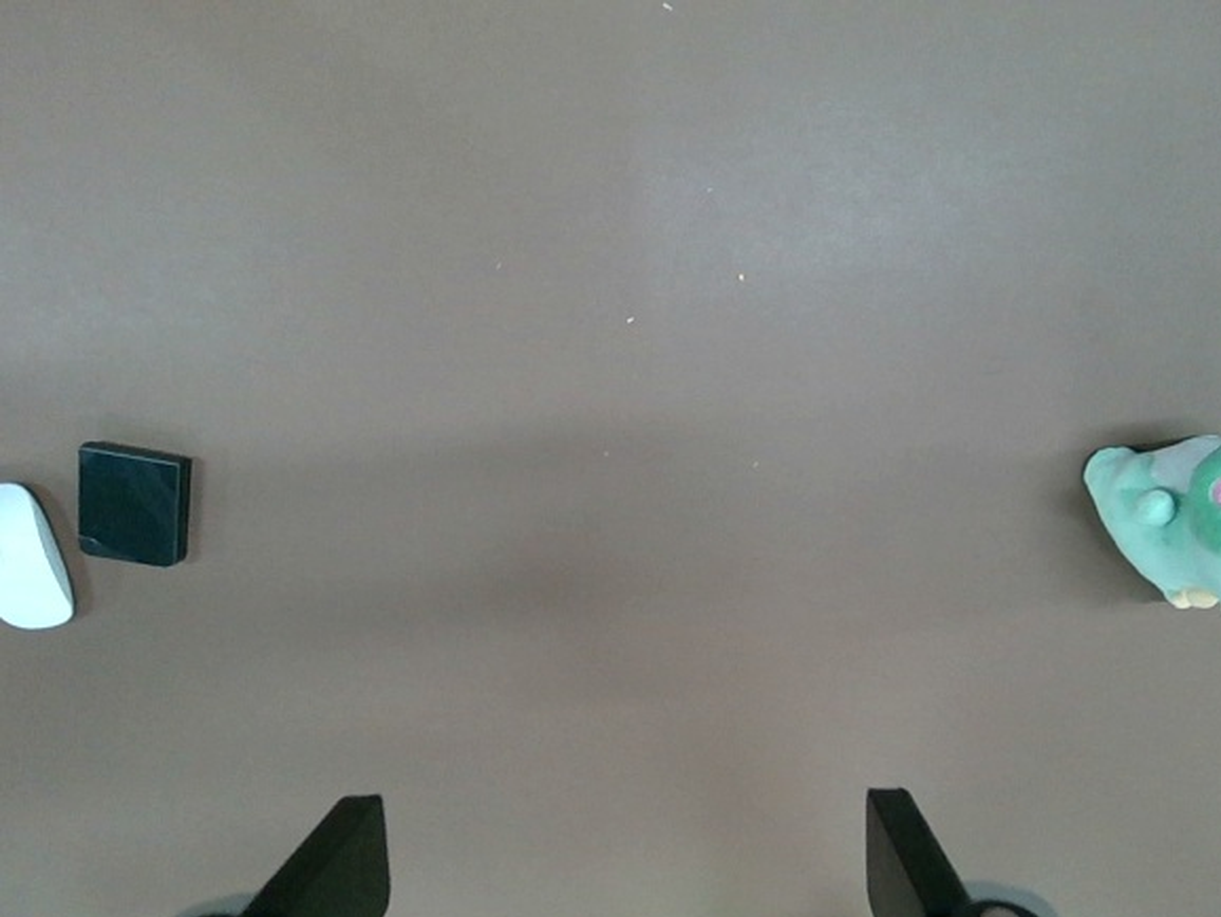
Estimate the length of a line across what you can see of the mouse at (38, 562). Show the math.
Actual size ≈ 9.9 cm
Edge pixels: (38, 501), (38, 628)
Apparent size = 628 - 501 = 127 px
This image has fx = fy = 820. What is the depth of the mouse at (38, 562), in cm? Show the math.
Distance from the camera = focal length * actual size / apparent size = 820 * 9.9 / 127 = 63.9 cm
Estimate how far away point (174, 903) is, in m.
0.692
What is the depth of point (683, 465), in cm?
60.4
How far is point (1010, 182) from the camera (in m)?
0.558
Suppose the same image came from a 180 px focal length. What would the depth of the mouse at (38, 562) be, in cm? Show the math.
Distance from the camera = focal length * actual size / apparent size = 180 * 9.9 / 127 = 14.0 cm
